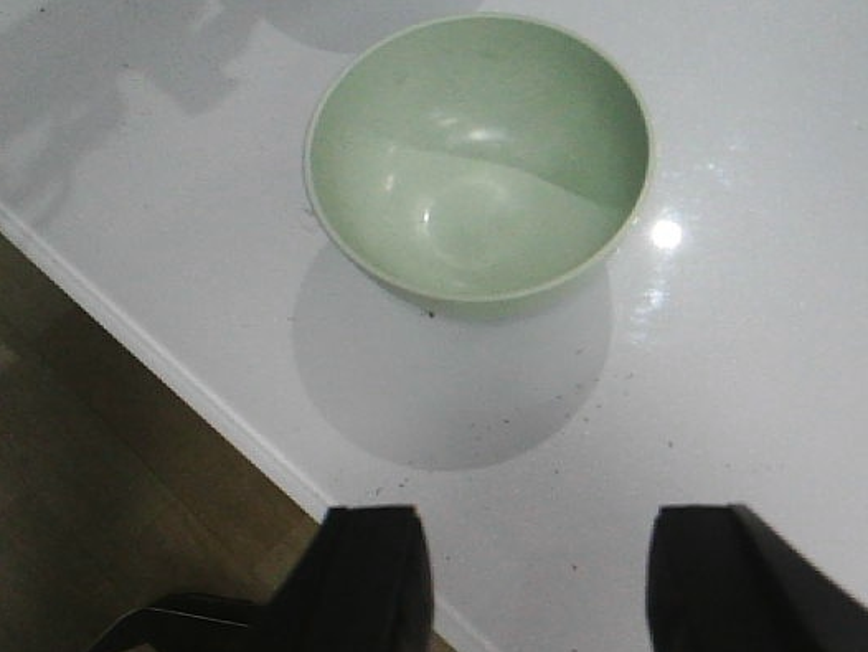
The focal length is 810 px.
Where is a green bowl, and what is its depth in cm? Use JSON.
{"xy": [479, 149], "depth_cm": 36.1}
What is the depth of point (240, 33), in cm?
41.7
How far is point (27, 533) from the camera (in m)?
1.085
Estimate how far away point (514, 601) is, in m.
0.305
